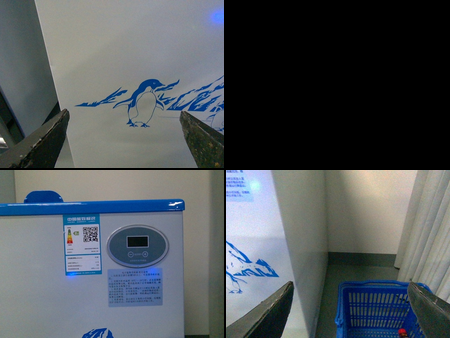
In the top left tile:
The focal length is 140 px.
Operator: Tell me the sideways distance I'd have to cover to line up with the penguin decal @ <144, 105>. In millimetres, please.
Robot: right 56
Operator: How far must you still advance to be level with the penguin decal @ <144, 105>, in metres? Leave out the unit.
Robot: 0.145
